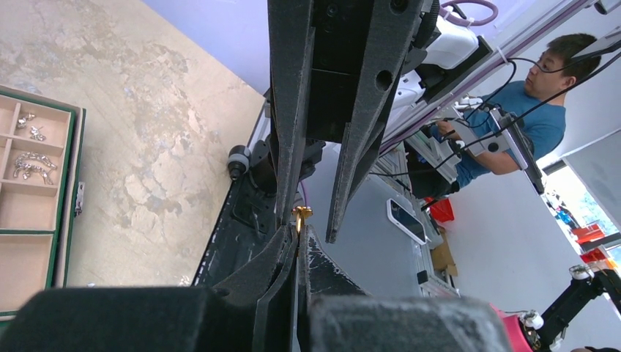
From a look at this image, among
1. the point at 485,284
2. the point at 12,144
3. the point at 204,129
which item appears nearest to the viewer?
the point at 12,144

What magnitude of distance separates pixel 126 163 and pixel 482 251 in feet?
8.680

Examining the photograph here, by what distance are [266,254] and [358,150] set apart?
0.231 feet

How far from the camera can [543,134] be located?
1.088 metres

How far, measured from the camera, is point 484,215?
259.7 centimetres

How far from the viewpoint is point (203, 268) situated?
16.24 inches

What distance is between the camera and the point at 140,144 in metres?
0.448

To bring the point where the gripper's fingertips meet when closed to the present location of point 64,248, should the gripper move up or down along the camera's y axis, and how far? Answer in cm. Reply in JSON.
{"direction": "down", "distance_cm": 3.5}

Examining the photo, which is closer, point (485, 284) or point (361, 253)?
point (361, 253)

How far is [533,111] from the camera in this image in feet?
3.649

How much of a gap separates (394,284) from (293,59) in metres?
0.635

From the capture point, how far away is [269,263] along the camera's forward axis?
0.308ft

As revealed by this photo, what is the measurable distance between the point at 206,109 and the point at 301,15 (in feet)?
1.590

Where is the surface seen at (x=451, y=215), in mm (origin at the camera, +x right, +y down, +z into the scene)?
(1208, 327, 2780)

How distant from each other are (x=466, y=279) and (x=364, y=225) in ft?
6.996

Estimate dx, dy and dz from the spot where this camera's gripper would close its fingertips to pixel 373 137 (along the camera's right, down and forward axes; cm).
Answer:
(4.1, -4.8, 3.1)

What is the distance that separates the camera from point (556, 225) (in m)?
2.201

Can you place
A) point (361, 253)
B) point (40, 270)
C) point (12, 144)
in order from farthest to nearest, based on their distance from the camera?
point (361, 253)
point (12, 144)
point (40, 270)

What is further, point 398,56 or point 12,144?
point 12,144

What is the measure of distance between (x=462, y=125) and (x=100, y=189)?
28.23 inches

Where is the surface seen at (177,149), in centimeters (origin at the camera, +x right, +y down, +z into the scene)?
(-21.5, -4.5, 48.9)

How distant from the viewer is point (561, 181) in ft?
7.956

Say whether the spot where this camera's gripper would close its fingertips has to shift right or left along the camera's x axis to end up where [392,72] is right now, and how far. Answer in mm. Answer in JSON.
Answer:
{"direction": "right", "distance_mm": 43}

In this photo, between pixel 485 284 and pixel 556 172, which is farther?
pixel 556 172

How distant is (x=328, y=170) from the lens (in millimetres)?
756

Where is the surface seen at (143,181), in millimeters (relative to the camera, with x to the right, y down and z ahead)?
(-231, 3, 422)

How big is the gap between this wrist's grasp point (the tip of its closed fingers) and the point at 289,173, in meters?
0.028
